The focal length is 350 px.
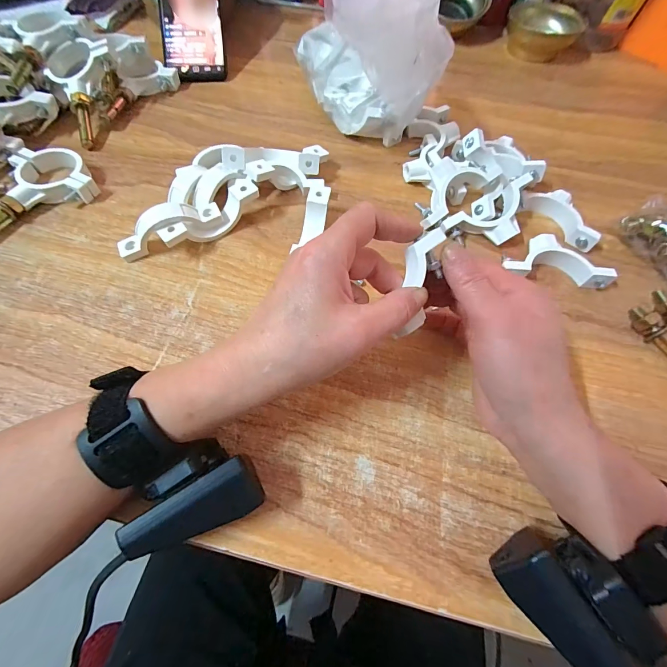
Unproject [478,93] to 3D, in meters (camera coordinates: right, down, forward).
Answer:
(0.183, -0.309, 0.441)

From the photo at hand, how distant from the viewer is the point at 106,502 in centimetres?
17.7

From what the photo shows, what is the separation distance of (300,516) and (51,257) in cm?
28.9

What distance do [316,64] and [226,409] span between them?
0.389 metres

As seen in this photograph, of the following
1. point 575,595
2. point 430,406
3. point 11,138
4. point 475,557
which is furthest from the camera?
point 11,138

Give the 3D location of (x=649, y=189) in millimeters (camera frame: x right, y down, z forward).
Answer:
(309, -143, 356)

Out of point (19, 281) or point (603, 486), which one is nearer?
point (603, 486)

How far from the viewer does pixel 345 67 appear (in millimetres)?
352

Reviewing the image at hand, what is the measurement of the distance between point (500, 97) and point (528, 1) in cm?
19.8

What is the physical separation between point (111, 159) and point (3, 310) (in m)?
0.189

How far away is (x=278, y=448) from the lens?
23.0 cm

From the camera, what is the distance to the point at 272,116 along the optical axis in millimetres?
393

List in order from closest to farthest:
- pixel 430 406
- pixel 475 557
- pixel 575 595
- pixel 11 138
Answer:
pixel 575 595
pixel 475 557
pixel 430 406
pixel 11 138

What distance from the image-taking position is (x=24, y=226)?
0.965 ft

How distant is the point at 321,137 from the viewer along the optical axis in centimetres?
38.0

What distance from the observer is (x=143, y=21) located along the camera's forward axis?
47.5 centimetres

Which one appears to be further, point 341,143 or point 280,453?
point 341,143

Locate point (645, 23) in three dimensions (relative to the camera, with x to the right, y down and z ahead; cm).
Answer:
(43.6, -43.8, 49.1)

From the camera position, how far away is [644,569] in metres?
0.169

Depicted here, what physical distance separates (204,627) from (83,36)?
664 mm

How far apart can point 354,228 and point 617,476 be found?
16.9 cm

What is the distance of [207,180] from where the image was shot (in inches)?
11.85

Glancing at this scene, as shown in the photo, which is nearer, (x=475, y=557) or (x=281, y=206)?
(x=475, y=557)
